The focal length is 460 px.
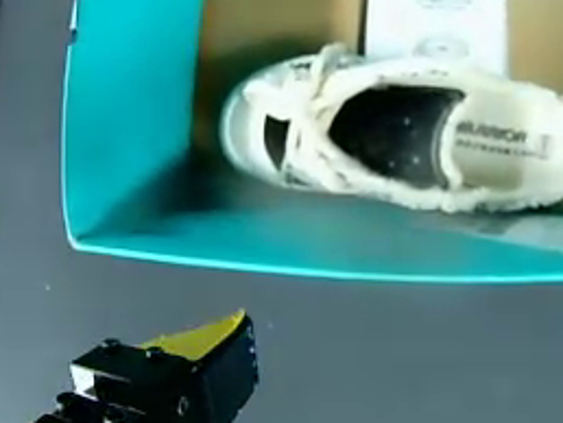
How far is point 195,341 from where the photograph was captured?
10.4cm

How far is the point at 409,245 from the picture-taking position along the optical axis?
22.7 centimetres

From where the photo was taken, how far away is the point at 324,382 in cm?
37.7

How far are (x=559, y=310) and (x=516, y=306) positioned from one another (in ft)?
0.122

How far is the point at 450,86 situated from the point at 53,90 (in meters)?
0.393

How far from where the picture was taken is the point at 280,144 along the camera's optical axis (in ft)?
0.969

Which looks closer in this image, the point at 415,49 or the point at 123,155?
the point at 123,155

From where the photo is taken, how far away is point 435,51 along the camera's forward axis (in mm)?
317

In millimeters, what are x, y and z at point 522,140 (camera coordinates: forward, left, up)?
(257, -149, 44)

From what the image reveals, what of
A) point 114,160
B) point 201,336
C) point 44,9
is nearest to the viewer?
point 201,336

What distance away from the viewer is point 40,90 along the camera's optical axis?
17.30 inches

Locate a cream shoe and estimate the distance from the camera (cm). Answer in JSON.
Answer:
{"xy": [415, 136], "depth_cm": 25.2}

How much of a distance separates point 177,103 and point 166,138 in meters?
0.031

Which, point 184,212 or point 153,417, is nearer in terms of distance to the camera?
point 153,417

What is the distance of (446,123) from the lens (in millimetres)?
241

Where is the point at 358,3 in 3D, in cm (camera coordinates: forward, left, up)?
(33.0, -5.4, 16.1)

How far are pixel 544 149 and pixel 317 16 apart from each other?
7.91 inches

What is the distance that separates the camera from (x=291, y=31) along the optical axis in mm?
348
